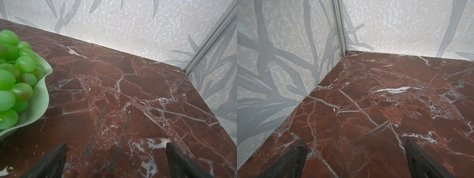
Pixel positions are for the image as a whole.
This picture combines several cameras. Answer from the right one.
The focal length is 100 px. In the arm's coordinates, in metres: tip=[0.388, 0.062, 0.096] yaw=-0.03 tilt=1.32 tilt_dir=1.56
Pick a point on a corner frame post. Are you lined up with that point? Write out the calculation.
Corner frame post: pixel (340, 27)
Spot straight below the gripper: (361, 170)
Gap right in the image: about -0.057 m
Gap up in the image: about 0.435 m
Image right, in the arm's axes = (cos(yaw), sin(yaw)) = (cos(-0.03), sin(-0.03)) = (1.000, -0.030)
Image up, in the arm's axes = (-sin(yaw), cos(yaw)) = (0.030, 1.000)
Move = gap right * image right + gap up * image up = -0.057 * (1.000, -0.030) + 0.435 * (0.030, 1.000) = (-0.044, 0.437) m
Target = tip + move = (0.388, 0.062) + (-0.044, 0.437) = (0.344, 0.499) m
Distance to move = sqrt((-0.044)^2 + 0.437^2) = 0.439 m
Lined up (within 0.02 m)? 0.439 >= 0.02, so no
